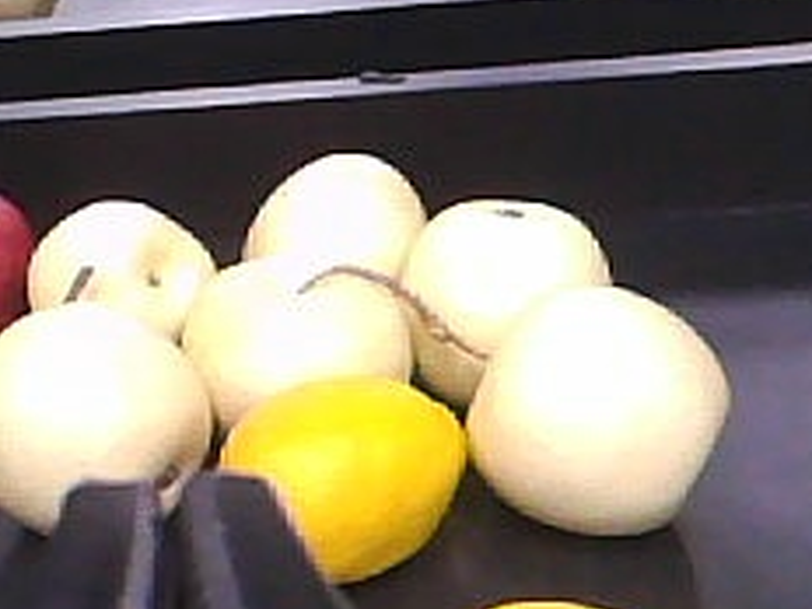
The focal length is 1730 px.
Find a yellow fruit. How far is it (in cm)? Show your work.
Pixel: (362, 456)
Opposite edges: (292, 390), (428, 536)
Size in pixels = sqrt((428 - 292)**2 + (536 - 390)**2) = 200 px
True size ~ 6.4 cm
Depth = focal length * true size / size in pixels = 1730 * 6.4 / 200 = 55.4 cm
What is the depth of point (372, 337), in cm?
61.3
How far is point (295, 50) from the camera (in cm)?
89.4
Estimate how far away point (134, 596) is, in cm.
9.7
